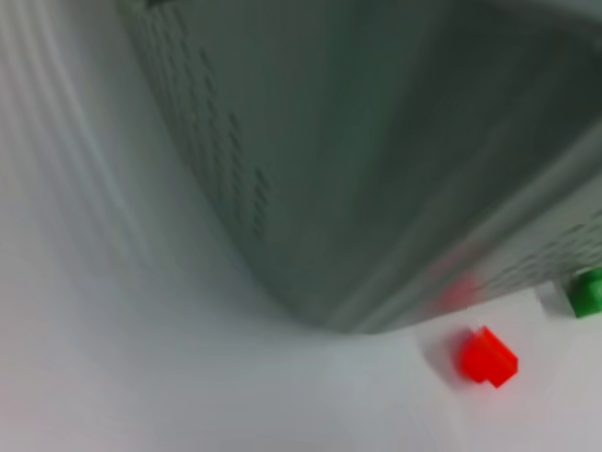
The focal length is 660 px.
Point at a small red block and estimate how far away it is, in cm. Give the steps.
Location: (484, 359)
Edge pixels: (465, 341), (504, 380)
Size in the image = sqrt((504 - 465)**2 + (380 - 341)**2) = 55 px
Actual size ~ 1.7 cm
Depth = focal length * actual size / size in the image = 660 * 1.7 / 55 = 20.4 cm
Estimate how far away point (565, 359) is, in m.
0.23
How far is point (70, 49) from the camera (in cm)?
26.9
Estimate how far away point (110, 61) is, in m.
0.27
